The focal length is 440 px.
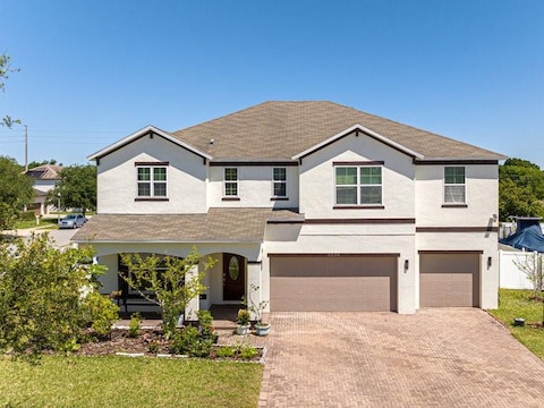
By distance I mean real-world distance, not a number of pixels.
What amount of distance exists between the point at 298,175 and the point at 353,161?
252 cm

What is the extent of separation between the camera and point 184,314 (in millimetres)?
17011

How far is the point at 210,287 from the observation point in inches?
747

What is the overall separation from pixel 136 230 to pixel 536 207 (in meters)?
39.6

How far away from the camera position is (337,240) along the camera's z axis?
18.0 metres

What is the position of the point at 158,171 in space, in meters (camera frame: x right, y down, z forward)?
(-4.81, -1.37, 18.83)

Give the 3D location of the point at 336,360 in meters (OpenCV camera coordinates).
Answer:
(1.93, 4.70, 13.06)

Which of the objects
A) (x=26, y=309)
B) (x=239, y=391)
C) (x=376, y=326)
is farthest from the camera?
(x=376, y=326)

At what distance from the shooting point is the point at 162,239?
55.0 feet

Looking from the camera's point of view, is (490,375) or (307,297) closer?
(490,375)

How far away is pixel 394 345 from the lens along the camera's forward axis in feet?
47.0

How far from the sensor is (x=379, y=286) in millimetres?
18161

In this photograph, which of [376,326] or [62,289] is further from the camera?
[376,326]

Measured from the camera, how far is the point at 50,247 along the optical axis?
307 inches

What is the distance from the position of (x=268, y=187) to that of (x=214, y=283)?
189 inches

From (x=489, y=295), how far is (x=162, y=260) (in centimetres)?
1370

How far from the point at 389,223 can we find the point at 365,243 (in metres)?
1.26

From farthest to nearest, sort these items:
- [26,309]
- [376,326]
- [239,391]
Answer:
1. [376,326]
2. [239,391]
3. [26,309]

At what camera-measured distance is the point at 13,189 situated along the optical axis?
42.1m

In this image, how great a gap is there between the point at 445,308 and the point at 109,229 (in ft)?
46.9

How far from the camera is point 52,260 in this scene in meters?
7.41

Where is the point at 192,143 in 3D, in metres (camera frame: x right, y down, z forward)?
(-3.65, -2.78, 20.29)

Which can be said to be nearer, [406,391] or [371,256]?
[406,391]
